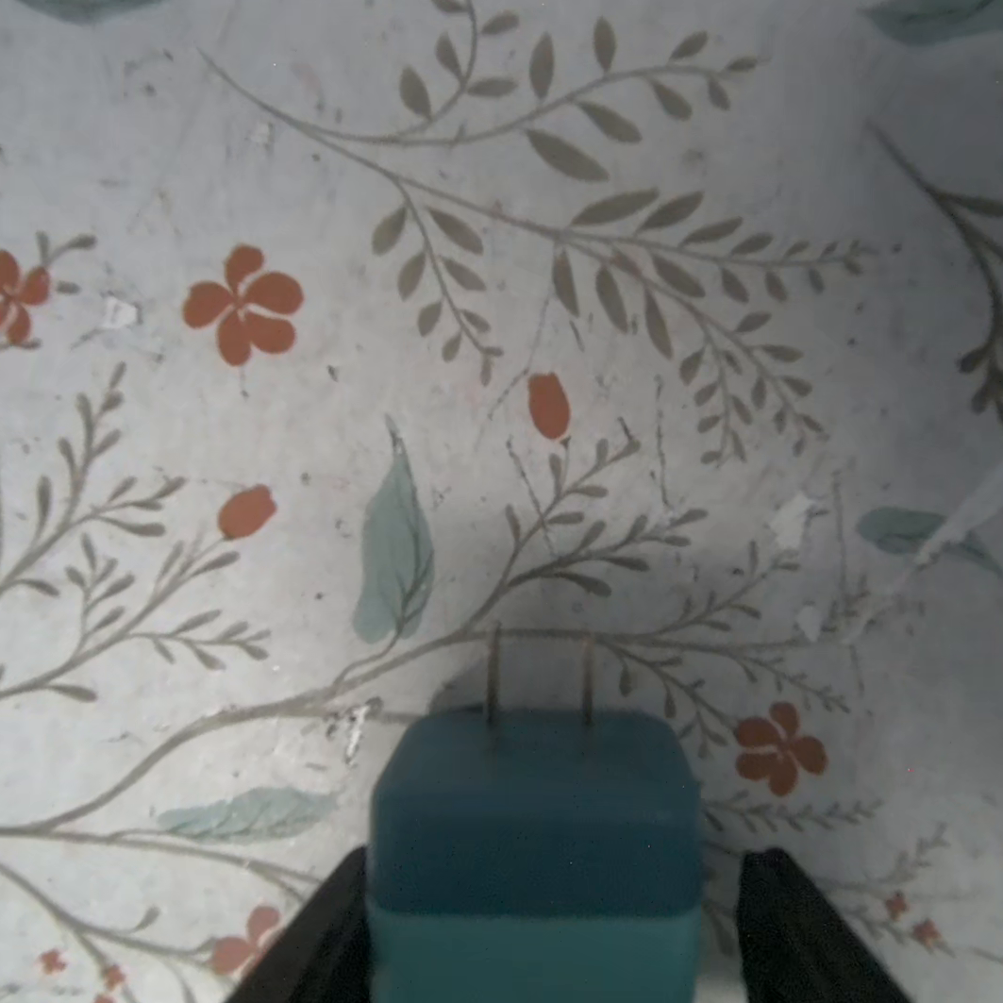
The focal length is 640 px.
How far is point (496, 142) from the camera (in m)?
0.096
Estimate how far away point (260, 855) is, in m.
0.101
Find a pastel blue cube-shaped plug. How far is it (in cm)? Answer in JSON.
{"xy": [474, 921], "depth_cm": 7.0}
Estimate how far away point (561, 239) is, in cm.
9.7
